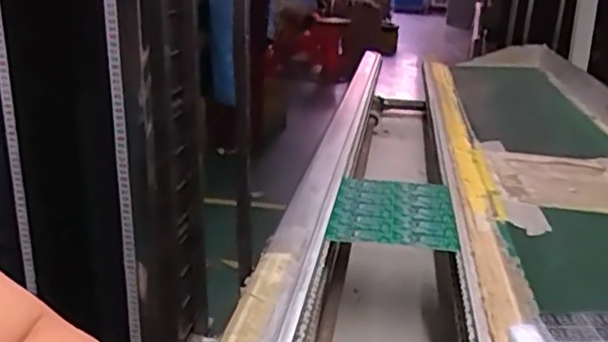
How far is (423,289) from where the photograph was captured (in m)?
0.735

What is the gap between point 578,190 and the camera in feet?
2.542

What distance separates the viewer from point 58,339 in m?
0.282

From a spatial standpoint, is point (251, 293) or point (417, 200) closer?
point (251, 293)

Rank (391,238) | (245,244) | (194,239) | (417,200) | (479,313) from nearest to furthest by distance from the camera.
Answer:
(479,313) → (391,238) → (417,200) → (194,239) → (245,244)

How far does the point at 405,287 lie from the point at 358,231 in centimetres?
14.3

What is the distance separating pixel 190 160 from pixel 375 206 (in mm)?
727

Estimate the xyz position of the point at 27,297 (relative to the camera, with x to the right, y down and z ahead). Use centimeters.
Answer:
(-13.1, 6.0, 29.7)

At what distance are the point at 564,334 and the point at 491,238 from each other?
0.283 meters

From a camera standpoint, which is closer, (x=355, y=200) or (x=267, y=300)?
(x=267, y=300)

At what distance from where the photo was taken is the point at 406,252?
0.788m

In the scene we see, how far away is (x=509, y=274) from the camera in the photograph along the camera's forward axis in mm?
523

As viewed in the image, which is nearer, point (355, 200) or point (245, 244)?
point (355, 200)

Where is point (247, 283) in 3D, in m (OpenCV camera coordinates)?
(-0.046, 0.091, 0.507)

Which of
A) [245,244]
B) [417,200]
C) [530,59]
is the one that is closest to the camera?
[417,200]

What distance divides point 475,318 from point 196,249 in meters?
0.963

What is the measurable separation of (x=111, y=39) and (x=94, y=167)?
31.1 centimetres

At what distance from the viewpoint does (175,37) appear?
3.946ft

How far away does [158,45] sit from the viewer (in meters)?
1.051

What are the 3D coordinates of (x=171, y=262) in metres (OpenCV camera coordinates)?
(-0.240, 0.165, 1.137)

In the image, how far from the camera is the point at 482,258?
56.7cm

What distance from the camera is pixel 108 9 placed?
2.966ft

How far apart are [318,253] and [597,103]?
0.849m
